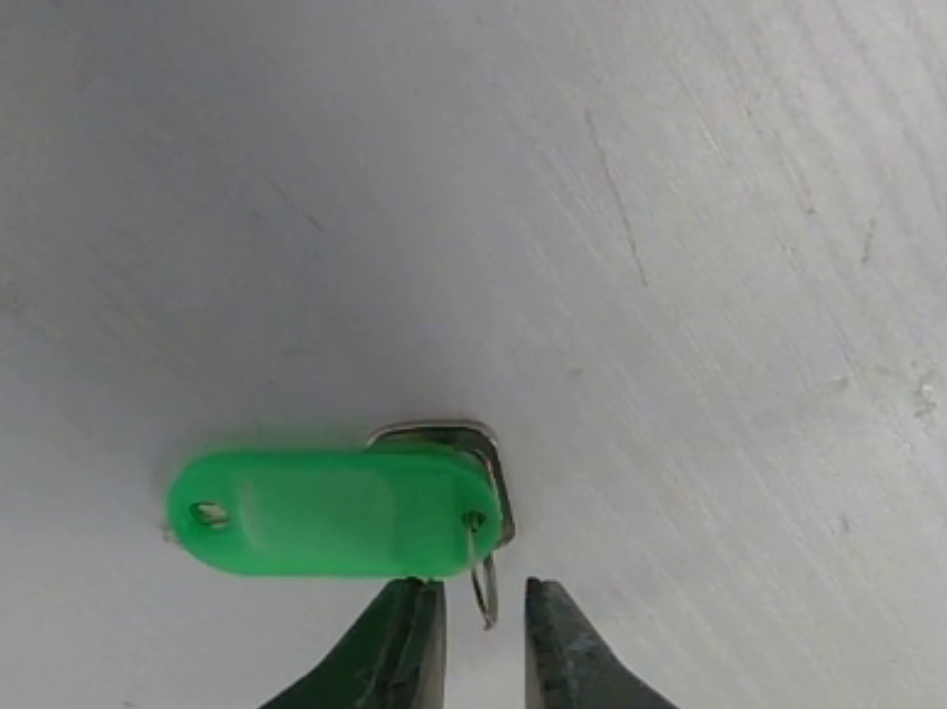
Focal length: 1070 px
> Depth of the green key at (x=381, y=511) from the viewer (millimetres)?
The depth is 154 millimetres.
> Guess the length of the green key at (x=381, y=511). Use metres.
Looks like 0.050 metres.
